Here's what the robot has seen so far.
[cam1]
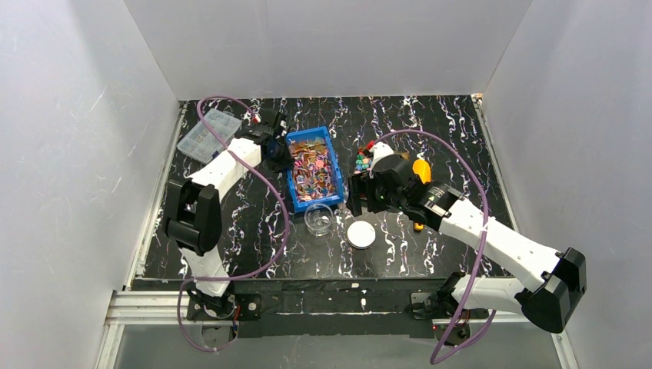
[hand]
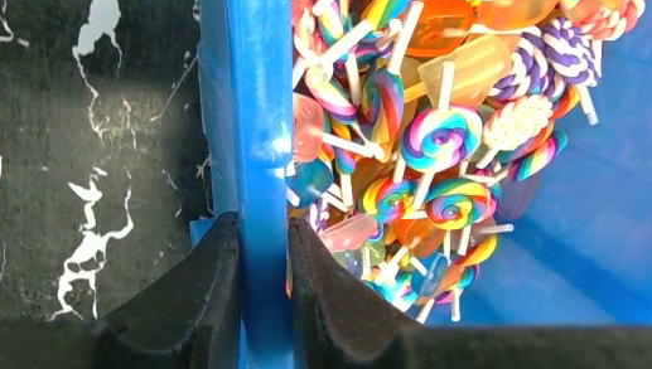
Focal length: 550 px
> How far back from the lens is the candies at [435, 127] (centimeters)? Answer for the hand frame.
Somewhere near 17.6 cm.
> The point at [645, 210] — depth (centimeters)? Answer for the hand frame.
The depth is 19.7 cm.
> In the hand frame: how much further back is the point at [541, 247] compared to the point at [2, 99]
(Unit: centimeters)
Estimated 5.1 cm.
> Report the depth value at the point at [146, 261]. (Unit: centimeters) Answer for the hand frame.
It's roughly 23.6 cm from the lens.
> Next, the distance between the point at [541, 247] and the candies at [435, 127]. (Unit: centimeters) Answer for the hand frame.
About 9.1 cm apart.
